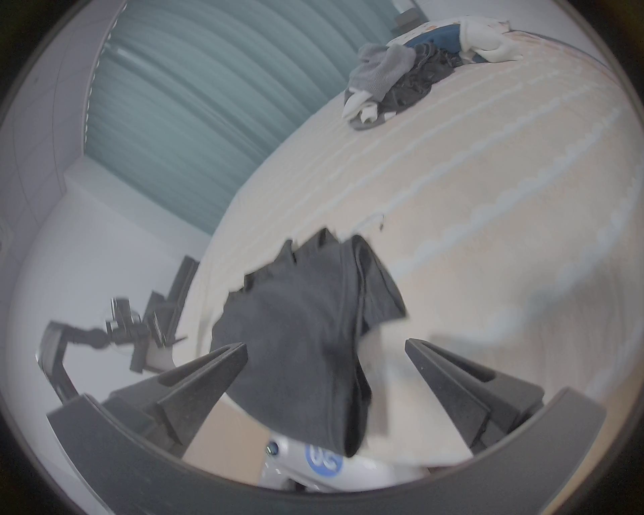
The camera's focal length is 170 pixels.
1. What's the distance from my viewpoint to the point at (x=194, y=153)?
141.4 centimetres
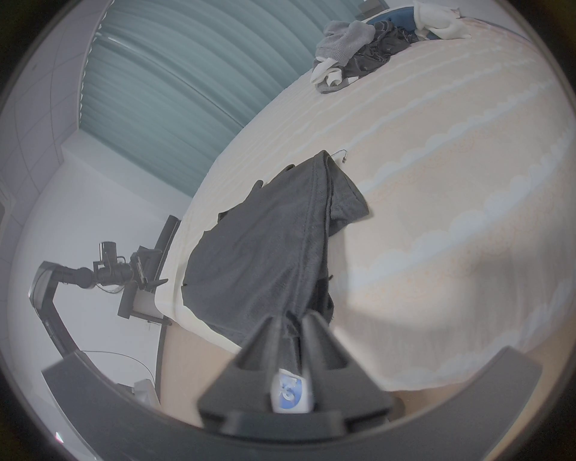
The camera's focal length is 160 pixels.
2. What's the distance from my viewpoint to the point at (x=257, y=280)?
13.6 centimetres
